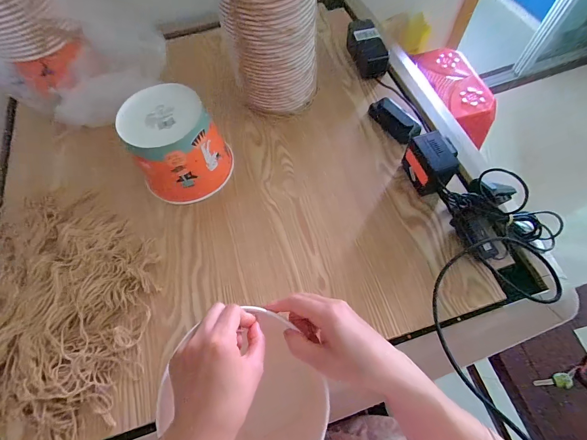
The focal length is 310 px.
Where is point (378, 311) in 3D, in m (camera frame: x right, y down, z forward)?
(0.124, 0.134, 0.451)

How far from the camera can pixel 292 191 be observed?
1.790 feet

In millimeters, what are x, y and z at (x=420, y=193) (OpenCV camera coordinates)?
(215, -44, 521)

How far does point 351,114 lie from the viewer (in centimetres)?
62.3

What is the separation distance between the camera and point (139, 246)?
1.640 feet

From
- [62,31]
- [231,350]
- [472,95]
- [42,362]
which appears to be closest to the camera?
[231,350]

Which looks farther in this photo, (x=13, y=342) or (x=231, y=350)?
(x=13, y=342)

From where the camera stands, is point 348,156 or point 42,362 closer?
point 42,362

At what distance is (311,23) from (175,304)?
0.506m

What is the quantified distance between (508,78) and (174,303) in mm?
2337

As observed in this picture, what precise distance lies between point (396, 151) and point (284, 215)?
9.53 inches

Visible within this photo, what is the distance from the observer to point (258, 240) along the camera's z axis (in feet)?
1.677

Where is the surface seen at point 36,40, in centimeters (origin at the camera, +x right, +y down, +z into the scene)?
(-43.2, -30.2, 51.7)

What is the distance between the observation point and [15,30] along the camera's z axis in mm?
490

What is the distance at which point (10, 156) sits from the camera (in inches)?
23.97

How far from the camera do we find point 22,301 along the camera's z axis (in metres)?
0.417

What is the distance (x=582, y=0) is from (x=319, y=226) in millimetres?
1920

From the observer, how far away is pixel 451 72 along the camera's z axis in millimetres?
947

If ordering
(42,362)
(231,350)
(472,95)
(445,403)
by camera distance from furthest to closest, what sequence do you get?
(472,95), (42,362), (445,403), (231,350)

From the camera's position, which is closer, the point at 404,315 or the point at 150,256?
the point at 404,315

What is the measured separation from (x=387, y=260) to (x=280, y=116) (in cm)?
36.3

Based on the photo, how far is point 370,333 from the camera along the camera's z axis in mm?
294

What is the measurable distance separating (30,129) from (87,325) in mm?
469
